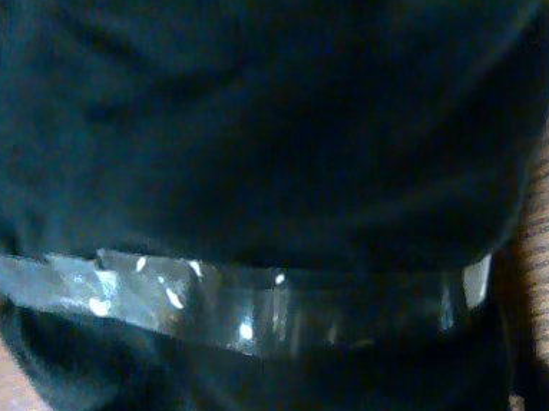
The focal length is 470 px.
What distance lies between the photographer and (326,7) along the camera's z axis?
0.071 meters

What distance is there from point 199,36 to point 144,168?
0.085 feet

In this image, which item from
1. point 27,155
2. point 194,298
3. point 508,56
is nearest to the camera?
point 508,56

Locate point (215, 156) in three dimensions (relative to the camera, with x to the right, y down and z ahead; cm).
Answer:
(-1.0, -0.8, 8.3)

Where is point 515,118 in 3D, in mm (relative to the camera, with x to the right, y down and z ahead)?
(37, -14, 69)

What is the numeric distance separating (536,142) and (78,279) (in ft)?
0.304

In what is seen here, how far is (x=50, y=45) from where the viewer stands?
0.099 metres

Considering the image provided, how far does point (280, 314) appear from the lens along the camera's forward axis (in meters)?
0.080

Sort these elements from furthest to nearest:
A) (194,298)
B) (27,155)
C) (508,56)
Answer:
(27,155)
(194,298)
(508,56)

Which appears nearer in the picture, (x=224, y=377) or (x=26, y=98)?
(x=224, y=377)

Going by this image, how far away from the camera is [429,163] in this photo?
7.3 cm

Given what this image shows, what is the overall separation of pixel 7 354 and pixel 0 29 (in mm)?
119

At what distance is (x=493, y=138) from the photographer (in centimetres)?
7.0

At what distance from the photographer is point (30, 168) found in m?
0.111

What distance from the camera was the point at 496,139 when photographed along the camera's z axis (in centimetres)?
7.0

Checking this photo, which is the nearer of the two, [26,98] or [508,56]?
[508,56]

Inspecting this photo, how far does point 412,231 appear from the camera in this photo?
7.6 centimetres

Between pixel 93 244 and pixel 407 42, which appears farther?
pixel 93 244

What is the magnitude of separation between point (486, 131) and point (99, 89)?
7.3cm

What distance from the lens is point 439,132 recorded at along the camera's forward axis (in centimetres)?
7.2

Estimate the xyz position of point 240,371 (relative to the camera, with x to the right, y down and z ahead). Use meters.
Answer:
(-0.006, 0.030, 0.084)

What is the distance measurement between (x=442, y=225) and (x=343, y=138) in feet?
0.072
